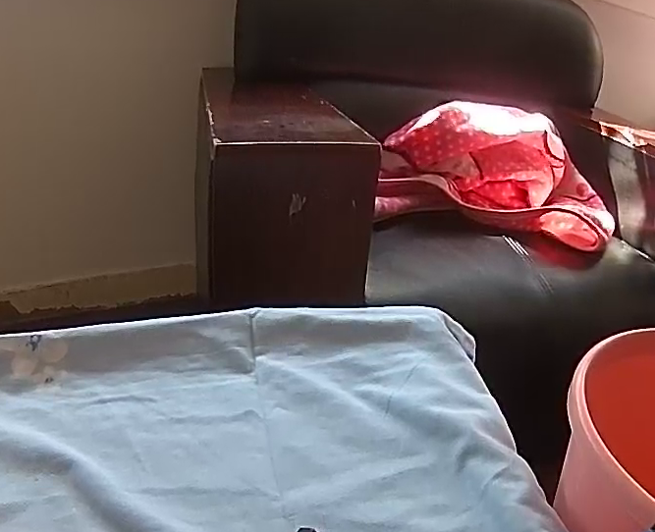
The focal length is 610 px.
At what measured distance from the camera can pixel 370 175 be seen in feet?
2.17

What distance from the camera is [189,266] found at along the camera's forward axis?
1.45 meters

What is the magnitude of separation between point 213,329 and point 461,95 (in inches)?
36.72

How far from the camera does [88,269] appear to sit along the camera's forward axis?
1.37 m

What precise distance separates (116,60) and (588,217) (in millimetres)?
972

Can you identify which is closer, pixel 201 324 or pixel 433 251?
pixel 201 324

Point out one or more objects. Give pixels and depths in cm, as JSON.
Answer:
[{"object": "blue cloth", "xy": [101, 505], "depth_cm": 26.7}]

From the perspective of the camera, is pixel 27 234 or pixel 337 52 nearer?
pixel 337 52

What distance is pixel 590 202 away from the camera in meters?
1.08

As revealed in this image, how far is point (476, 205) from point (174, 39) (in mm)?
726

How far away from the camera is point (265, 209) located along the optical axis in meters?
0.65

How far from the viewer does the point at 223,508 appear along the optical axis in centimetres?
27.1

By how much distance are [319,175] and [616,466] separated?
1.547ft

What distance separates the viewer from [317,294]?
703mm

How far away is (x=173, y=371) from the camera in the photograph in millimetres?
364

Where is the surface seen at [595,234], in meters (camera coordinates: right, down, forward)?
(0.419, -0.061, 0.896)

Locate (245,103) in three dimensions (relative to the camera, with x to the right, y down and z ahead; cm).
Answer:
(-12.5, -23.4, 85.2)

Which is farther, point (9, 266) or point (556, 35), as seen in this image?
point (9, 266)
